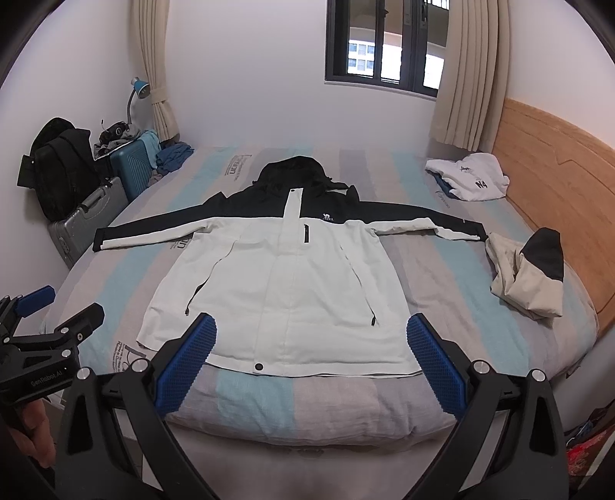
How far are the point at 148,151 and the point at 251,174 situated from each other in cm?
65.6

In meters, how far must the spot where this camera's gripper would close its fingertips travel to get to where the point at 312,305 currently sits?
0.36

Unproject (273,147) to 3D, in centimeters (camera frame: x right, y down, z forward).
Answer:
(-22.1, -58.8, 123.3)

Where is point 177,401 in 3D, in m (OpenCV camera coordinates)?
(-0.050, 0.055, 0.064)

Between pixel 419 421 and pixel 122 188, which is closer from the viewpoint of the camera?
pixel 419 421

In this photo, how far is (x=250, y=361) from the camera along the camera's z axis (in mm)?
386

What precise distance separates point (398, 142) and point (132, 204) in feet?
4.74

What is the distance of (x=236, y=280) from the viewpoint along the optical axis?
527 millimetres

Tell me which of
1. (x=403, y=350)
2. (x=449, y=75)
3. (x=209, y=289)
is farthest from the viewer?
(x=449, y=75)

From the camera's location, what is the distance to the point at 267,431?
1.048ft

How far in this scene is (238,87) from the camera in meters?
1.03

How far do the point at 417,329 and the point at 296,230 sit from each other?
2.010 feet

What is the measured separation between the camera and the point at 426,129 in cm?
112.2

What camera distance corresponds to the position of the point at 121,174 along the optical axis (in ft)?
2.77

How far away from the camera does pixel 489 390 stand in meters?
0.05

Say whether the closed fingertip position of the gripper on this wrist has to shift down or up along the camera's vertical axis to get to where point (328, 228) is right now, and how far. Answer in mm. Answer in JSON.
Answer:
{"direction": "up", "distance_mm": 108}

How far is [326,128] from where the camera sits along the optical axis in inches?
46.66

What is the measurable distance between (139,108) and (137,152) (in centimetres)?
41.5

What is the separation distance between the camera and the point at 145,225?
0.71 meters

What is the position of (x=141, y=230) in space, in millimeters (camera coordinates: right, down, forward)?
(-611, -77, 683)

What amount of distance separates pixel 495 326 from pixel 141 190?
5.065 ft

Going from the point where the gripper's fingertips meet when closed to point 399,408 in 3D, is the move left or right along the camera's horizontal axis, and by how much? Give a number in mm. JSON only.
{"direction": "right", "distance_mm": 151}

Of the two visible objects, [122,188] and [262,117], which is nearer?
[122,188]

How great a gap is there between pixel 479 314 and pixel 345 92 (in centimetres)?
118.0

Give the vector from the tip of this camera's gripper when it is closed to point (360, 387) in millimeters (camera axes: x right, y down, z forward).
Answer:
(82, 197, 226)

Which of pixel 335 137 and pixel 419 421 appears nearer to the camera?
pixel 419 421

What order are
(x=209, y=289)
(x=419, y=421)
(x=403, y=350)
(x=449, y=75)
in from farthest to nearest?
(x=449, y=75) → (x=209, y=289) → (x=403, y=350) → (x=419, y=421)
